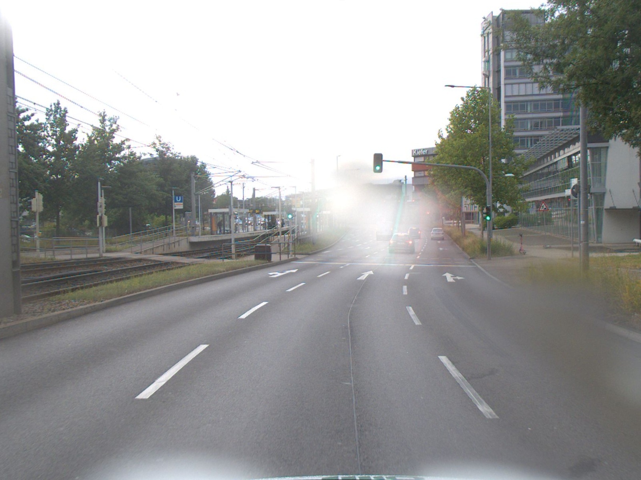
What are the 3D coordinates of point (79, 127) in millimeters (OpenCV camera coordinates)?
(-22722, -10180, 61720)

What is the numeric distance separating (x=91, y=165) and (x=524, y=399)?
206ft

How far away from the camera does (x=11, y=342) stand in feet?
30.0

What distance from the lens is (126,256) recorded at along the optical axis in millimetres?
37858

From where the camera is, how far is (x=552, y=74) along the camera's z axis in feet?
40.5

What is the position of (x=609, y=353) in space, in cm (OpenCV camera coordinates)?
(397, 149, 877)

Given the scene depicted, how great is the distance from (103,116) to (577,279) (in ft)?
221

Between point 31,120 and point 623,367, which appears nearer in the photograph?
point 623,367

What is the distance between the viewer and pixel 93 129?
74619mm

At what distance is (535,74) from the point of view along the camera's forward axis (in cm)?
1194

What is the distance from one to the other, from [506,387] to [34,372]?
5.17 meters

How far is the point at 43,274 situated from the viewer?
22380 millimetres

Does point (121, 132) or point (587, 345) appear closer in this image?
point (587, 345)

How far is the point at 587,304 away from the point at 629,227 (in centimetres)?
4377

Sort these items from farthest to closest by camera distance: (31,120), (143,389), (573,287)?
1. (31,120)
2. (573,287)
3. (143,389)

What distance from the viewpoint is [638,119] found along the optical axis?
10.2 m

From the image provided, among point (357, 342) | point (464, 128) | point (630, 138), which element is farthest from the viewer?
point (464, 128)

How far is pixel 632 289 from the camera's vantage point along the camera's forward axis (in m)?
11.1

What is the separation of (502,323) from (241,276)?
13.4 metres

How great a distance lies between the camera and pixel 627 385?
22.6ft

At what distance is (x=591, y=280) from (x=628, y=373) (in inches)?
241

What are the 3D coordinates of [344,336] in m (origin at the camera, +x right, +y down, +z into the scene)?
(0.37, 1.42, 10.01)

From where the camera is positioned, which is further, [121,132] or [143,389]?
[121,132]
